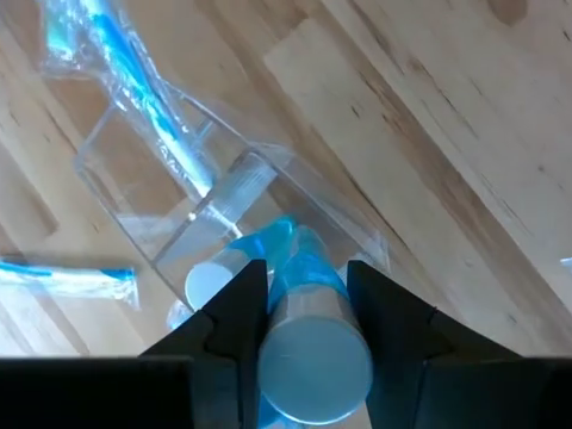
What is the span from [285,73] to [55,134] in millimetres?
164

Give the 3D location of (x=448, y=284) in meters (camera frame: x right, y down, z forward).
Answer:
(0.087, 0.037, 0.210)

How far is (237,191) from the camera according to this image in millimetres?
232

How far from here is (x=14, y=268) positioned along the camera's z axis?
0.887 ft

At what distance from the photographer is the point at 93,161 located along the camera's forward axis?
254mm

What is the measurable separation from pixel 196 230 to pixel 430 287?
142 millimetres

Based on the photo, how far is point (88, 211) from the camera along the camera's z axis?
10.21 inches

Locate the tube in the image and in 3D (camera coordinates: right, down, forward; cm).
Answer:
(314,346), at (0.5, 2.4, 7.2)

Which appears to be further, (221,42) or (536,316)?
(221,42)

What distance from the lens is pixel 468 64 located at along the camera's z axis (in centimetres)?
19.5

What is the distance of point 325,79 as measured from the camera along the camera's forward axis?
8.35 inches

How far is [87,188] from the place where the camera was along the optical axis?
0.26 m

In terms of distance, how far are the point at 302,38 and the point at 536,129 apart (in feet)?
0.42

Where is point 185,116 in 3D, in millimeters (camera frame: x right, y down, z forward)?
(-62, -60, 234)

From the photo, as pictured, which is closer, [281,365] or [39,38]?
[281,365]

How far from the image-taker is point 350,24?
8.09 inches

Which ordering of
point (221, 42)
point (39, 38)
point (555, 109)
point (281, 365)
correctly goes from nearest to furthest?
1. point (281, 365)
2. point (555, 109)
3. point (221, 42)
4. point (39, 38)

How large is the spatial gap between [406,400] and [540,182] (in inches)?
6.73
